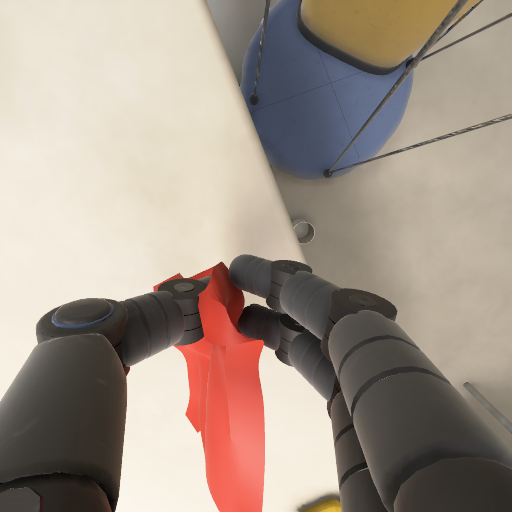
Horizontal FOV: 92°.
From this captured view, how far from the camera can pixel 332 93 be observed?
749 millimetres

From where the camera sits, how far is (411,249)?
110.9 cm

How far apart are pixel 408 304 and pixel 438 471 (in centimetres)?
136.5

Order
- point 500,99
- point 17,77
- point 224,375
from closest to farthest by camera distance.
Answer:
point 224,375 → point 17,77 → point 500,99

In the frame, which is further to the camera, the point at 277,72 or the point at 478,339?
the point at 478,339

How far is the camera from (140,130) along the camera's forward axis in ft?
0.797

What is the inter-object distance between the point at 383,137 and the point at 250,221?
2.448 feet

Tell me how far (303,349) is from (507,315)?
1653 millimetres

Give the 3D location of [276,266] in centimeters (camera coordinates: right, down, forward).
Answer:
(1.0, 0.5, 12.3)

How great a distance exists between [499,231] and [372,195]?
60.2 centimetres

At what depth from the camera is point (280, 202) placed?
0.881 feet

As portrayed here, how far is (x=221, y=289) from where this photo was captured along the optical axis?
4.42 inches

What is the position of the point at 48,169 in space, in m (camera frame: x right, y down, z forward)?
(-0.212, -0.088, 0.253)

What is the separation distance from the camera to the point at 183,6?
0.214 meters

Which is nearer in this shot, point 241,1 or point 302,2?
point 302,2

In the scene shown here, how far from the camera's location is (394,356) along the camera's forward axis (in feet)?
0.201

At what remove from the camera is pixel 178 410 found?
35.0 centimetres

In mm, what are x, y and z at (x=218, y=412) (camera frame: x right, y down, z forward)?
(-18, 76, 120)

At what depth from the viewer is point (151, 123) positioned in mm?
241

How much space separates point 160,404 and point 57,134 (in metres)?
0.348

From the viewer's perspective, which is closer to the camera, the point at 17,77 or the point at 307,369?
the point at 307,369

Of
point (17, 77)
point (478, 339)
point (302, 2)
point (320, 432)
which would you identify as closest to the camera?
point (17, 77)

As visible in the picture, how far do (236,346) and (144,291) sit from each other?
8.88 inches
